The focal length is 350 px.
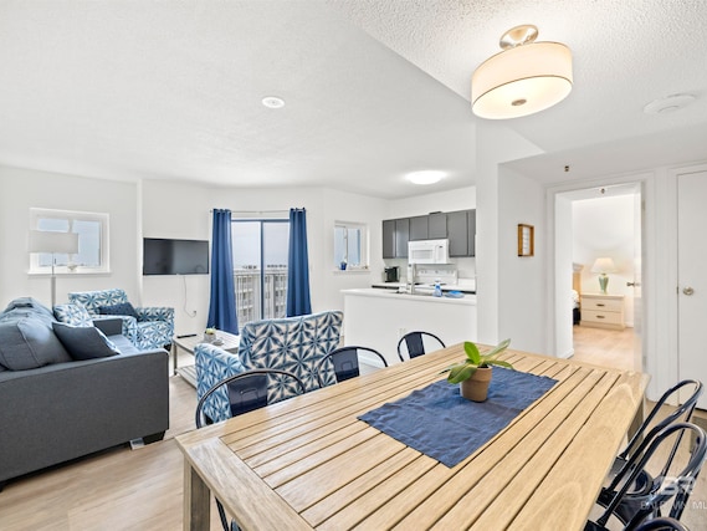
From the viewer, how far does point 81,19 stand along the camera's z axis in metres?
1.77

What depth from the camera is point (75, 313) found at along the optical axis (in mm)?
3340

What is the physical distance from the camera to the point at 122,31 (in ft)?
6.13

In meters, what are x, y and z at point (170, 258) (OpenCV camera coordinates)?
(-2.77, -0.12, 5.26)

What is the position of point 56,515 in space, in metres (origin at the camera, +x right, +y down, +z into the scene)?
(-1.46, 1.23, 1.69)

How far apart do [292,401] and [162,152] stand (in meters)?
3.57

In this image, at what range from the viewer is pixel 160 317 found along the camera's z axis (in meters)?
4.51

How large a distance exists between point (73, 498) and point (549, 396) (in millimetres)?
2403

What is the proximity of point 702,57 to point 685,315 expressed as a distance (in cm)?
243

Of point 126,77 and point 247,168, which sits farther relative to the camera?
point 247,168

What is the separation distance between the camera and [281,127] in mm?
3182

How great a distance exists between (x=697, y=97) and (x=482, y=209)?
1.48 m

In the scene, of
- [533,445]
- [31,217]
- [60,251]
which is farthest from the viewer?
[31,217]

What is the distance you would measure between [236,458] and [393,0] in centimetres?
156

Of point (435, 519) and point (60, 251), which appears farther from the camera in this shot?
point (60, 251)

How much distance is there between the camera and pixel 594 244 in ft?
22.1

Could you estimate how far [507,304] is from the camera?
320cm

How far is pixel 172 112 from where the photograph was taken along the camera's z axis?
2.84 metres

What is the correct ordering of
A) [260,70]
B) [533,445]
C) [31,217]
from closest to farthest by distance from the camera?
[533,445]
[260,70]
[31,217]

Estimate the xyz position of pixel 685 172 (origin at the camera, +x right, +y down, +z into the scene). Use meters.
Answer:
(2.82, -0.79, 3.05)

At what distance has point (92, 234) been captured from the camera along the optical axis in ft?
16.7

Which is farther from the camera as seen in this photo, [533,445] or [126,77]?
[126,77]

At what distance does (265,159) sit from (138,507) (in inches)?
137
